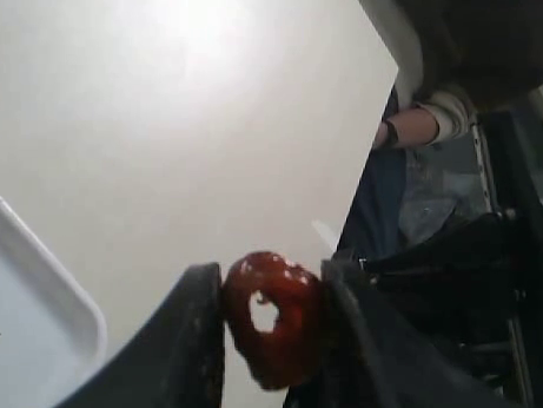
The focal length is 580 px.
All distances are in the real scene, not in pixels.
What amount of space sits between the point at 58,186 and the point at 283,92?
301 mm

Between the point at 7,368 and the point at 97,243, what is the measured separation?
95 millimetres

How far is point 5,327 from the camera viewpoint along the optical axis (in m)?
0.336

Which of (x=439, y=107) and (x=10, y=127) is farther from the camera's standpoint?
(x=439, y=107)

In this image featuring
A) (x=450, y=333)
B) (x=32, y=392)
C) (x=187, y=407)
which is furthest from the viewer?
(x=450, y=333)

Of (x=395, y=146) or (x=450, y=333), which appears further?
(x=395, y=146)

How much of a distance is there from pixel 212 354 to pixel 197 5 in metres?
0.489

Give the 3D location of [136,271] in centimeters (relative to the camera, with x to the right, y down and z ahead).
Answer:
(-9.6, 4.8, 41.6)

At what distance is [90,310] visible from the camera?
376 mm

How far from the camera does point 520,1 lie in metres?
1.172

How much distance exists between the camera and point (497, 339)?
0.476 metres

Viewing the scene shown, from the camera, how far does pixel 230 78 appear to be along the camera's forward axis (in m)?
0.553

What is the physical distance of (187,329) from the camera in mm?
91

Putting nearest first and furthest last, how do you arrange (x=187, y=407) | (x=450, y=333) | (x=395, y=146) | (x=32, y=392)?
(x=187, y=407)
(x=32, y=392)
(x=450, y=333)
(x=395, y=146)

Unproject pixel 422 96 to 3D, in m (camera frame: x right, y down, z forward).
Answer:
(0.335, -0.240, 1.282)

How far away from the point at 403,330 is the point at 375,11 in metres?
1.171

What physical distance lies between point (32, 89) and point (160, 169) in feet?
0.375

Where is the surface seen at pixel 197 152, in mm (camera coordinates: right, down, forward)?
(-64, -44, 493)

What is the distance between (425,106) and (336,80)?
0.596 meters

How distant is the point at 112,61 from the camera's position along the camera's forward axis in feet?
1.457

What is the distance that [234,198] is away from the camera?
515 mm

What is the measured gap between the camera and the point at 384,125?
1142 millimetres

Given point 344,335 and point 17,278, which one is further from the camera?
point 17,278
